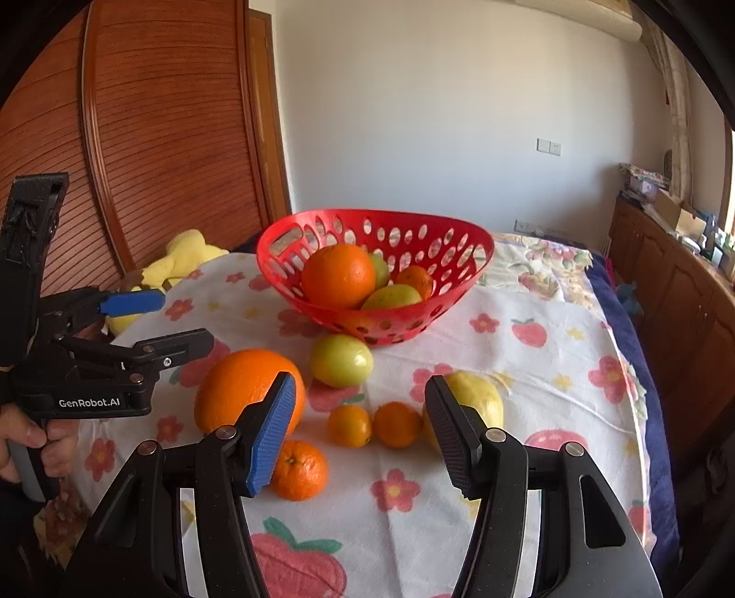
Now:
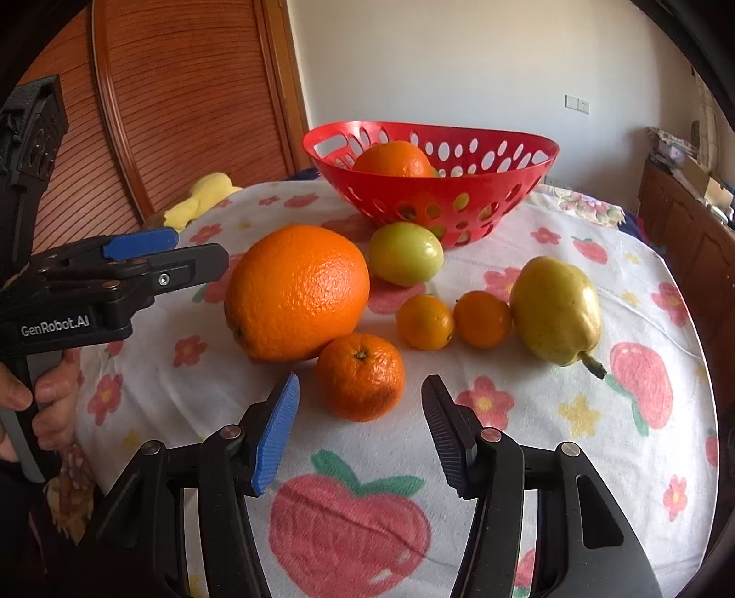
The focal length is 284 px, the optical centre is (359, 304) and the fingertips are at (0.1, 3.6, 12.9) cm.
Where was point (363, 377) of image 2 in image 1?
[292, 476]
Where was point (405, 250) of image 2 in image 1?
[337, 364]
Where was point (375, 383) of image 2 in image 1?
[301, 481]
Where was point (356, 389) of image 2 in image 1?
[288, 483]
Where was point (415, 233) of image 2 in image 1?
[347, 349]
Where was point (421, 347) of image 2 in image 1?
[345, 445]
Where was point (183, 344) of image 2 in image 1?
[164, 423]
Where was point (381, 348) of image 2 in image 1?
[307, 456]
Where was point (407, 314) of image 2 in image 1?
[333, 422]
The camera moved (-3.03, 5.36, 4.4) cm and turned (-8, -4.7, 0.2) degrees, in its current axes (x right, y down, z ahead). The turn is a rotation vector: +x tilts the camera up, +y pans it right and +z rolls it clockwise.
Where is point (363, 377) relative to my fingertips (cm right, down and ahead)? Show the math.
Match in image 1: (292, 476)
Lens distortion: too large to triangulate
Estimated depth ≈ 12.5 cm
Right of the camera = (x − centre x) × depth / focal length = (363 − 359) × 12.5 / 284 = 0.2 cm
Down from the camera = (y − centre y) × depth / focal length = (377 − 304) × 12.5 / 284 = 3.2 cm
Offset = (right, down, depth) − fingertips = (0.2, 3.2, 12.5) − (0.1, 3.6, 12.9) = (0.1, -0.4, -0.4) cm
Between the fingers? yes
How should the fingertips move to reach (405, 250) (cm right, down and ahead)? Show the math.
Match in image 1: (337, 364)
Lens distortion: small
With the camera's turn undone = (337, 364) rotated by (8, 4.7, -0.2) degrees = (361, 323)
Parallax in y = 323 − 250 = 73 px
Pixels from centre = 323 − 304 = 19 px
Depth = (focal length × move down − pixels from centre × move ahead) / parallax = (284 × 5.36 − 19 × 4.4) / 73 = (1522.24 − 83.6) / 73 = 1438.64 / 73 = 19.7 cm
Right of the camera = (x − centre x) × depth / focal length = (405 − 359) × 19.7 / 284 = 3.2 cm
Down from the camera = (y − centre y) × depth / focal length = (250 − 304) × 19.7 / 284 = -3.7 cm
Offset = (right, down, depth) − fingertips = (3.2, -3.7, 19.7) − (0.1, 3.6, 12.9) = (3.1, -7.3, 6.8) cm
Between the fingers? no
